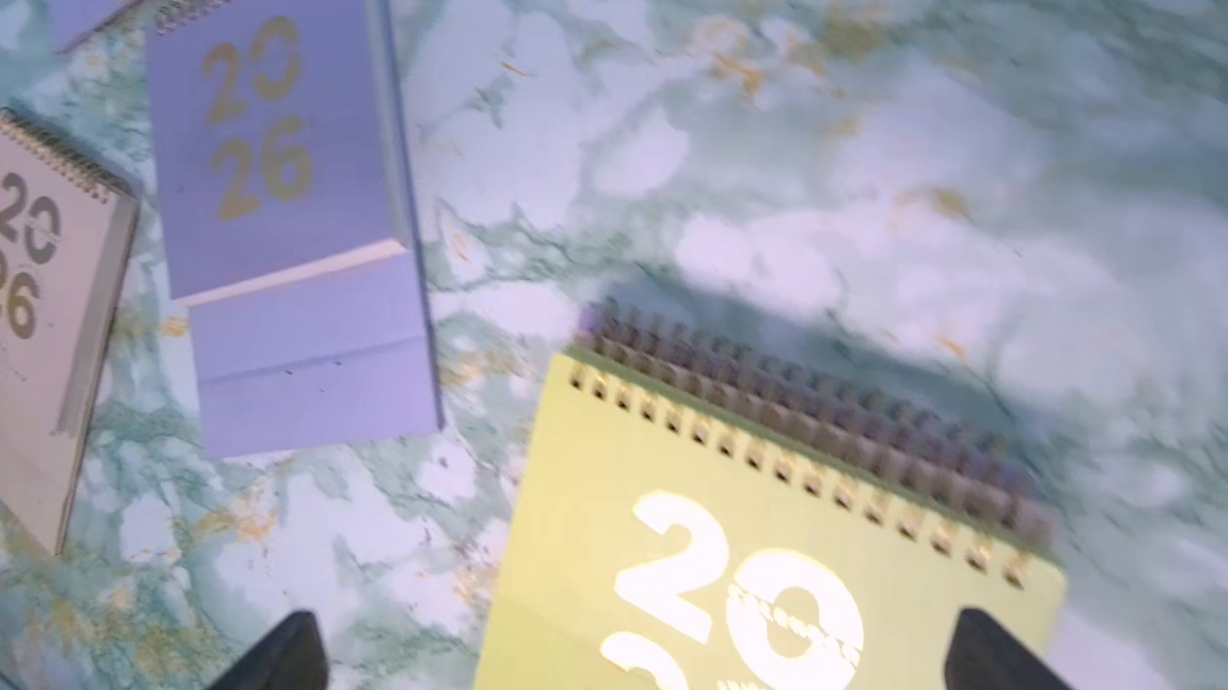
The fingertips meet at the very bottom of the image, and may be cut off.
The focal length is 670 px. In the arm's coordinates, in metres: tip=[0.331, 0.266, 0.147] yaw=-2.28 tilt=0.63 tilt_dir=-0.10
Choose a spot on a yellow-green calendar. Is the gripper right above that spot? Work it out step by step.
Yellow-green calendar: at (762, 532)
Spot straight below the gripper: (755, 479)
Error right in the image ~ 0.002 m
Error up in the image ~ -0.013 m
Image right, in the arm's axes = (cos(yaw), sin(yaw)) = (cos(-2.28), sin(-2.28)) = (-0.651, -0.759)
Image up, in the arm's axes = (-sin(yaw), cos(yaw)) = (0.759, -0.651)
Move = error right * image right + error up * image up = 0.002 * (-0.651, -0.759) + (-0.013) * (0.759, -0.651) = (-0.011, 0.007) m
Goal = tip + move = (0.331, 0.266) + (-0.011, 0.007) = (0.320, 0.273) m
Length of the move = sqrt((-0.011)**2 + 0.007**2) = 0.013 m
Lined up (within 0.02 m)? 0.013 < 0.02, so yes
